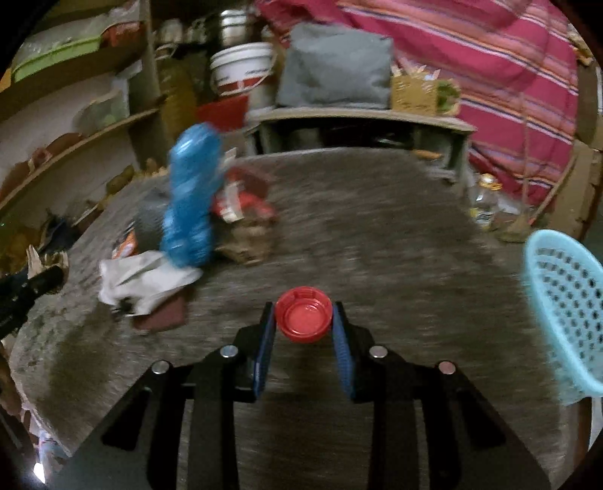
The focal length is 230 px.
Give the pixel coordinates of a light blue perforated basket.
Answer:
[565, 301]

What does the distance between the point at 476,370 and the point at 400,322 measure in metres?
0.07

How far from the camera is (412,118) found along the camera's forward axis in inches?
22.75

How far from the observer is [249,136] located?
70.8cm

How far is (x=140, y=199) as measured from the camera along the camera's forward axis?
15.58 inches

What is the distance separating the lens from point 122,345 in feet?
0.49

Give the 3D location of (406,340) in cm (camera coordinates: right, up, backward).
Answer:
(7.0, -6.3, -13.8)

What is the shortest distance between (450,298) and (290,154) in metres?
0.39

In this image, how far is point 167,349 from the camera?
0.490ft

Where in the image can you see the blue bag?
(192, 196)

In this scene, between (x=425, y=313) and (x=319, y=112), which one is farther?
(x=319, y=112)

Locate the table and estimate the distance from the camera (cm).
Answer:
(377, 233), 23.0 cm

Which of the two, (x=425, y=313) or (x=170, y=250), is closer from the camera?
(x=425, y=313)

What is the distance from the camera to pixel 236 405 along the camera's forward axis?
0.12 meters

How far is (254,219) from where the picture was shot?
8.15 inches

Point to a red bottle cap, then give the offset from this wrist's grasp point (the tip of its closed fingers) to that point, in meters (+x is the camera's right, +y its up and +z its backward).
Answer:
(303, 314), offset (-0.001, 0.003, 0.016)

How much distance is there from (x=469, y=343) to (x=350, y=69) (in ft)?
2.72

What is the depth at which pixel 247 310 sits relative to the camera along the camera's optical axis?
6.91 inches

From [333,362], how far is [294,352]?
27mm

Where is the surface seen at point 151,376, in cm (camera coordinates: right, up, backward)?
(-4.9, -4.2, -5.5)

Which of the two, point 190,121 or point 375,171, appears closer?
point 375,171
